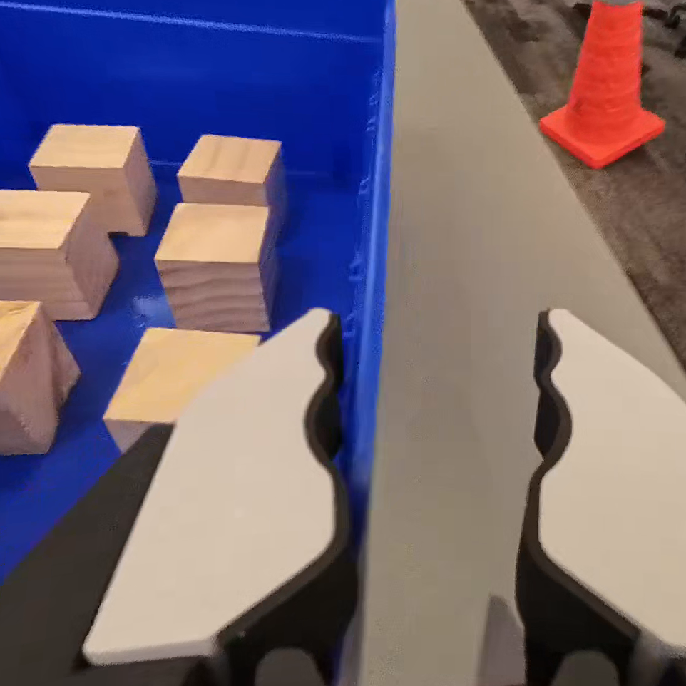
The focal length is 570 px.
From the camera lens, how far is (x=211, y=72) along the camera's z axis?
0.320m

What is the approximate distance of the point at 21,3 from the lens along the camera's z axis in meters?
0.305

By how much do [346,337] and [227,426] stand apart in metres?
0.068

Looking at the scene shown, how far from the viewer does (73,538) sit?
0.079 metres

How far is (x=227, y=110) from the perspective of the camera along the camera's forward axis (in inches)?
13.08

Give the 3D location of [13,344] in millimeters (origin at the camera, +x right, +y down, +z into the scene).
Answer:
(-102, 1, 206)

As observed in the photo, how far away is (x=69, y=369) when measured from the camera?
23.9cm

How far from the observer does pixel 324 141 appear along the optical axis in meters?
0.336

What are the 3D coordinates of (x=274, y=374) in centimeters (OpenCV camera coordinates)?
(-1.1, 0.6, 10.6)

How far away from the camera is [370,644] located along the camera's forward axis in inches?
6.87

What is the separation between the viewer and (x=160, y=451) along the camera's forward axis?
91 millimetres

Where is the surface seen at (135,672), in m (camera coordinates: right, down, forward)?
(-0.020, 0.034, 0.063)

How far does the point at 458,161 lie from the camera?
0.369 metres
